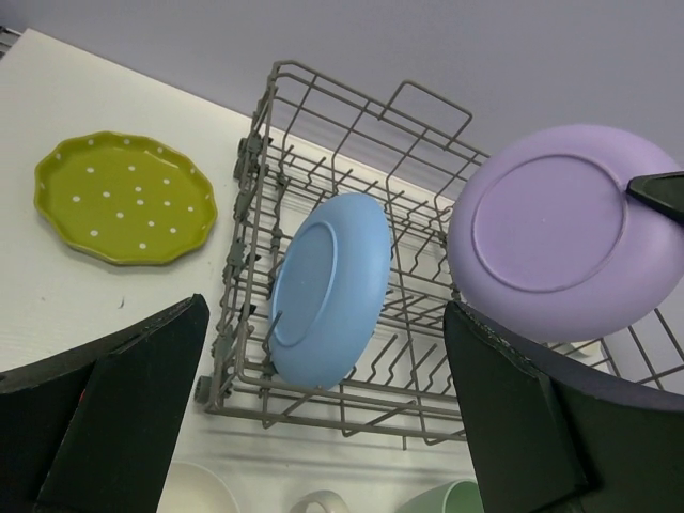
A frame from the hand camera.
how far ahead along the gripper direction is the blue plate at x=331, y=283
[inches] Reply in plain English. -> The axial distance from the jaws to the blue plate at x=331, y=283 is 4.8 inches.
